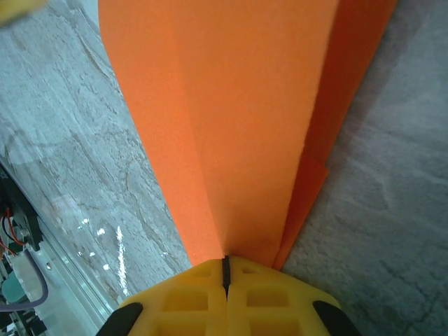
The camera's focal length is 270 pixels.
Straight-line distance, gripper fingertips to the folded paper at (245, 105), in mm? 57
